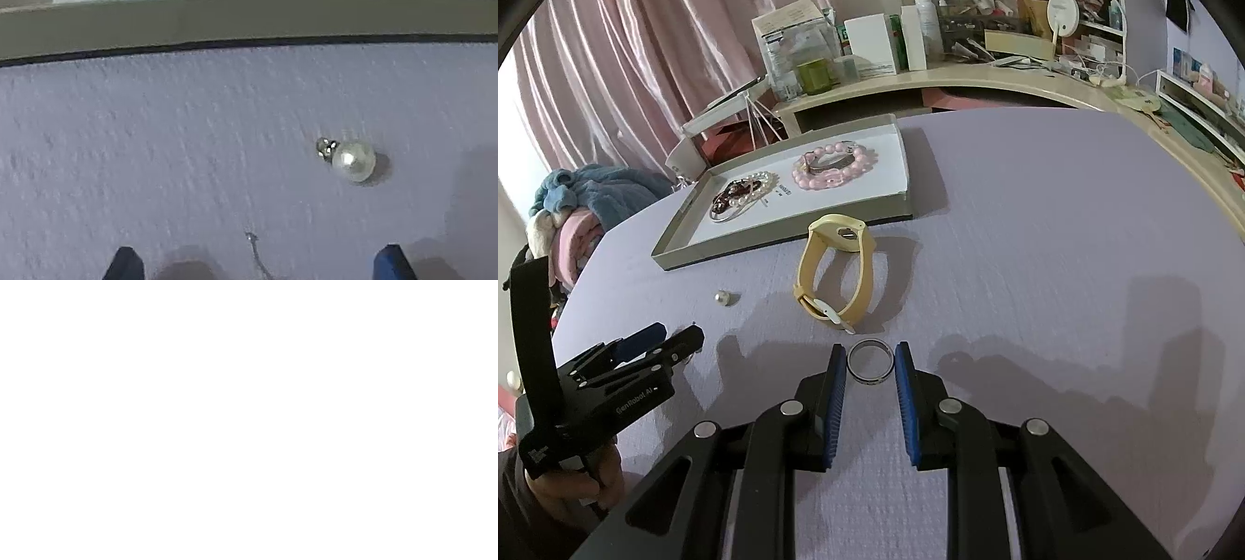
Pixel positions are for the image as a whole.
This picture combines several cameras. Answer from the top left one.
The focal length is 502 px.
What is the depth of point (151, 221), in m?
0.140
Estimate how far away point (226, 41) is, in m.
0.188
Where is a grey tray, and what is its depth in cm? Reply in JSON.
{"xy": [263, 12], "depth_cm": 17.4}
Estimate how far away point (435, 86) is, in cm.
18.4
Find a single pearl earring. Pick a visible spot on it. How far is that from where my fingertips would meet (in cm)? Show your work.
Where the fingertips would meet: at (259, 267), depth ≈ 13.1 cm
Single pearl earring: at (351, 161), depth ≈ 15.1 cm
Ahead = object depth − fingertip depth = 15.1 − 13.1 = 2.0 cm
Right of the fingertips ≈ 2.8 cm
Down from the fingertips ≈ -2.7 cm
Distance = √(ahead² + right² + down²) = √(2.0² + 2.8² + (-2.7)²) = 4.4 cm
